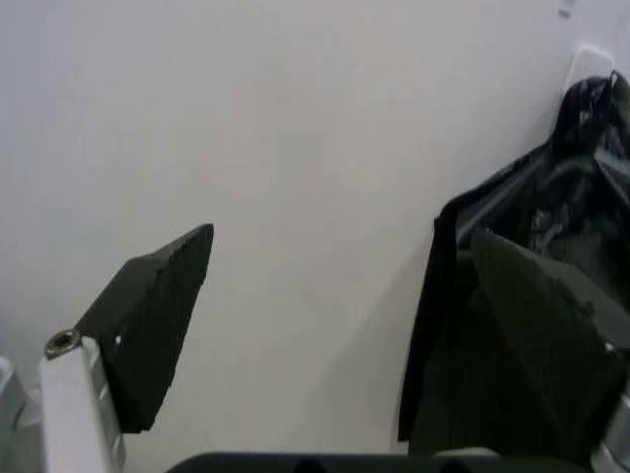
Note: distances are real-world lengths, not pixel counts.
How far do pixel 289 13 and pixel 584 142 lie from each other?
1.219 ft

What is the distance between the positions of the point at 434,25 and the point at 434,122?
8.7 centimetres

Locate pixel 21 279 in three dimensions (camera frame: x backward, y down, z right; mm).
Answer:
(-436, 43, -393)

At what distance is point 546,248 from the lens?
39.4cm

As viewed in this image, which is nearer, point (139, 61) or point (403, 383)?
point (139, 61)

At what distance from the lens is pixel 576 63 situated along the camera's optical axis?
1.362 ft

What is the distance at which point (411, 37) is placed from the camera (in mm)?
404

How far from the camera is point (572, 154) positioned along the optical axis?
39.7 cm

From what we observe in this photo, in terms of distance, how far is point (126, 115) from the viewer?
1.329 ft

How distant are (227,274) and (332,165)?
0.178 m

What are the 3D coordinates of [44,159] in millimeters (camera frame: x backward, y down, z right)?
(-410, -72, -342)

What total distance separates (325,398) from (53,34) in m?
0.495

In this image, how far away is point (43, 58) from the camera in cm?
38.9

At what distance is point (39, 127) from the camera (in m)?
0.403

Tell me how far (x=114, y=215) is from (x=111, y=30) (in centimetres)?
16.9

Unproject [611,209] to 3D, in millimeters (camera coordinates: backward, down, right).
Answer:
(-389, -24, 352)

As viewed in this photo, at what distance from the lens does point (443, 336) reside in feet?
1.429

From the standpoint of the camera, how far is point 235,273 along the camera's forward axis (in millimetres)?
447

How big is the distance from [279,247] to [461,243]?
22.8 centimetres
